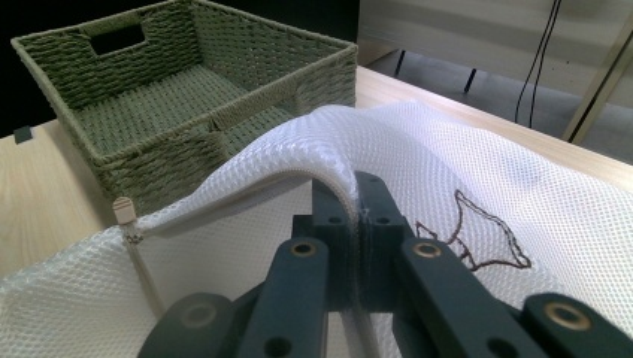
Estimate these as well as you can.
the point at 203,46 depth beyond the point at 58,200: 208 millimeters
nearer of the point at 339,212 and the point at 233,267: The point at 339,212
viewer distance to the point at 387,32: 1545 millimeters
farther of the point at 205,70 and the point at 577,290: The point at 205,70
